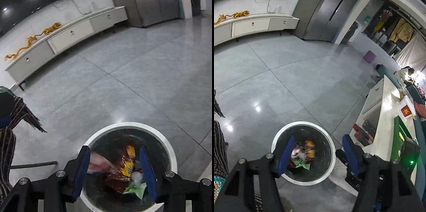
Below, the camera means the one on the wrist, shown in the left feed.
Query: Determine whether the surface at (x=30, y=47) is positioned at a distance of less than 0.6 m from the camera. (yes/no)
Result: No
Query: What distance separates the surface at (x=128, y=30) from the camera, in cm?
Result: Maybe 160.1 cm.
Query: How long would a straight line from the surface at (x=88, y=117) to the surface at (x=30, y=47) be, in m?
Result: Roughly 1.236 m.
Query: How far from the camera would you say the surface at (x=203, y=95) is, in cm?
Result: 59.2 cm, roughly.
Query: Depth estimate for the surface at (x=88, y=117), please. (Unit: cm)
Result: Maybe 76.6 cm.
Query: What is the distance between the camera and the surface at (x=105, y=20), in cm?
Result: I'd say 151.2 cm.
